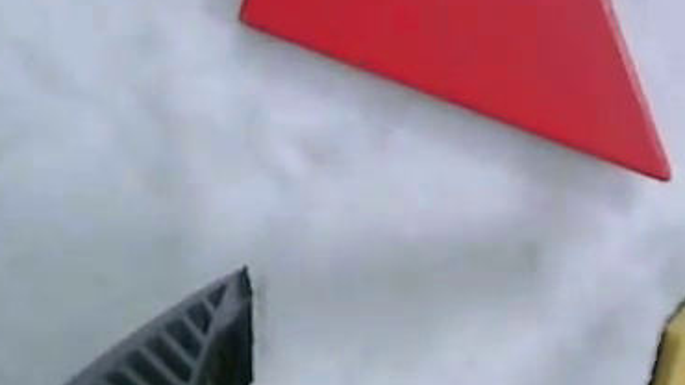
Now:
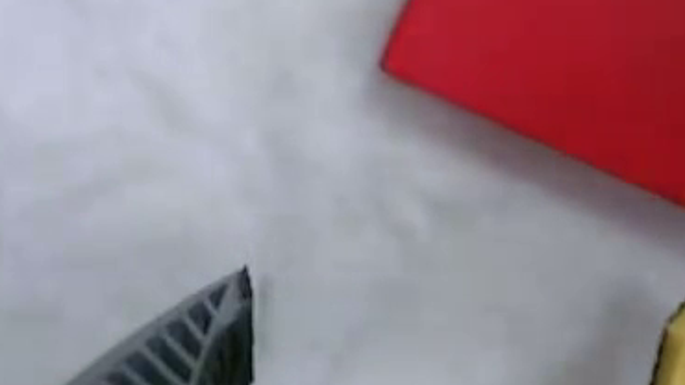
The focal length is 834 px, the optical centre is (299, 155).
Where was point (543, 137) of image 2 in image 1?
[401, 80]
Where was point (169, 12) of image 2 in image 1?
out of view
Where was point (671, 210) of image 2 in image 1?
[538, 143]
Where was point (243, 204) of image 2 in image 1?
[125, 158]
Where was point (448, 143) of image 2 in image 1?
[319, 89]
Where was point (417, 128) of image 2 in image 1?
[288, 76]
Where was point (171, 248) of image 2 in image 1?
[59, 204]
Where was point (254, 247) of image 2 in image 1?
[140, 199]
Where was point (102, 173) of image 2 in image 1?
out of view
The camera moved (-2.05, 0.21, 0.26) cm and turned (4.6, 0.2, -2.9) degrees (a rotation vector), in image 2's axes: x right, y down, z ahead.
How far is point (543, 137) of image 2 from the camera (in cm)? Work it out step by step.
Match in image 1: (401, 80)
Lens distortion: small
Without the rotation = (401, 80) rotated by (-4.6, -0.2, 2.9) degrees = (400, 152)
Parallax in x = 400 - 543 = -143 px
Pixels from centre = 400 - 299 = 101 px
Depth = (focal length · move right - pixels from centre · move ahead) / parallax = (834 · (-2.05) - 101 · 0.26) / (-143) = (-1709.7 - 26.26) / (-143) = -1735.96 / (-143) = 12.1 cm
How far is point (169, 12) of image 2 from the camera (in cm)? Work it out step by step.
Match in image 1: out of view, so can't triangulate
Depth ≈ 13.0 cm
